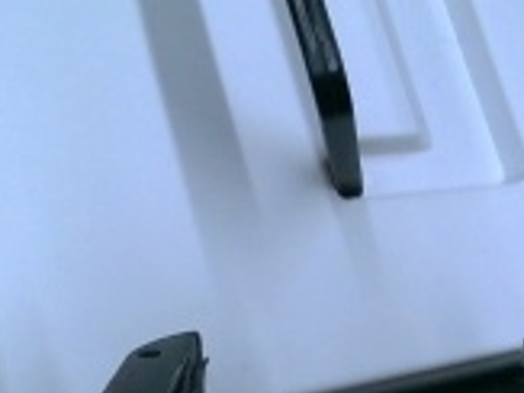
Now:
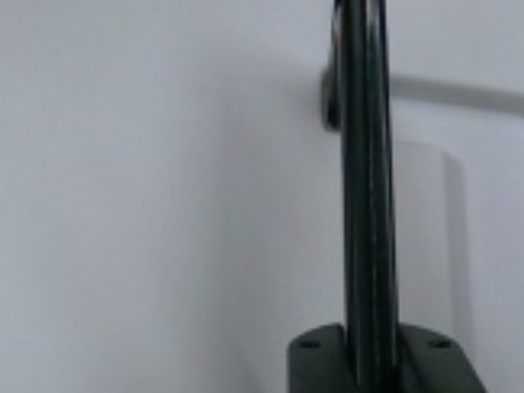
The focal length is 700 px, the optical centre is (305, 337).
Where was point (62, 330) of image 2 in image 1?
out of view
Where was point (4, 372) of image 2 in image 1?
out of view
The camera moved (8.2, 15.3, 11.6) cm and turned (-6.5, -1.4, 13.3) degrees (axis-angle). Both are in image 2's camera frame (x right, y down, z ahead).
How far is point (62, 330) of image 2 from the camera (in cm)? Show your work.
Match in image 1: out of view, so can't triangulate
Estimated depth ≈ 15.3 cm
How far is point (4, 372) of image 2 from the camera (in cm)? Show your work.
Match in image 1: out of view, so can't triangulate
Estimated depth ≈ 14.9 cm
